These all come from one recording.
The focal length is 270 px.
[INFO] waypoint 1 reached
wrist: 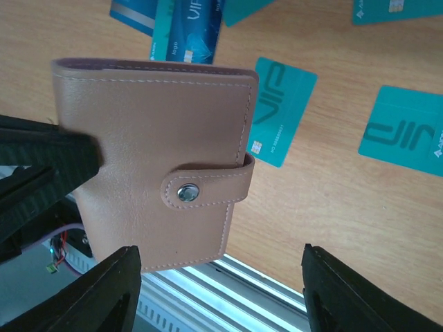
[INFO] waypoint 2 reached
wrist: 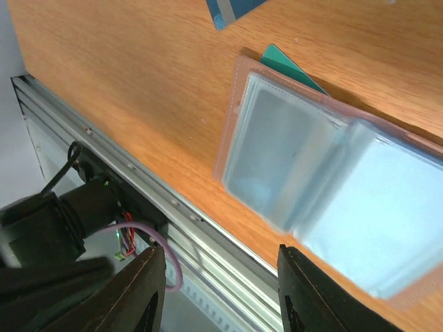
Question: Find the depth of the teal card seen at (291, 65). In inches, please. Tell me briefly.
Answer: 5.9 inches.

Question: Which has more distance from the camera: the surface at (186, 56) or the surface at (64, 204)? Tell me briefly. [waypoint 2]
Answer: It's the surface at (64, 204).

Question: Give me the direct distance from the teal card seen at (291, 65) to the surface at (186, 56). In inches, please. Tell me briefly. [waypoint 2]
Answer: roughly 3.3 inches

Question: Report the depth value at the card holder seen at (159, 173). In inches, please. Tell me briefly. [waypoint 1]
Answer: Looks like 4.7 inches.

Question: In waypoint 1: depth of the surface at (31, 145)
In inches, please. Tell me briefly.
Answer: Estimated at 3.6 inches.

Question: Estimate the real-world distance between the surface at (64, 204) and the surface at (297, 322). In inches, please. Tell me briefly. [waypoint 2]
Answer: Around 12.3 inches.

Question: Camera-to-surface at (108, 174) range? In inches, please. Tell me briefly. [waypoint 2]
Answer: 14.1 inches, roughly.

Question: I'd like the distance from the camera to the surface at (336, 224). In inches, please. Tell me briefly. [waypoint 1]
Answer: Maybe 9.3 inches.

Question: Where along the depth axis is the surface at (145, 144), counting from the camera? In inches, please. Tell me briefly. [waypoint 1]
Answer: Roughly 4.4 inches from the viewpoint.

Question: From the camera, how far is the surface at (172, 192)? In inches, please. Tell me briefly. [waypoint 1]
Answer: It's 4.8 inches away.

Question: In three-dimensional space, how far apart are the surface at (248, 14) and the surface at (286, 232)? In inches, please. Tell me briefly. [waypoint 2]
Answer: Approximately 5.6 inches.

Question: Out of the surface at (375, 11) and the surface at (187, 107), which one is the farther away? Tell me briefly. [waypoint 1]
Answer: The surface at (375, 11) sits farther back.

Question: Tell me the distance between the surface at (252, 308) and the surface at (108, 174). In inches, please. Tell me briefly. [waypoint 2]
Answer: 9.4 inches or so.

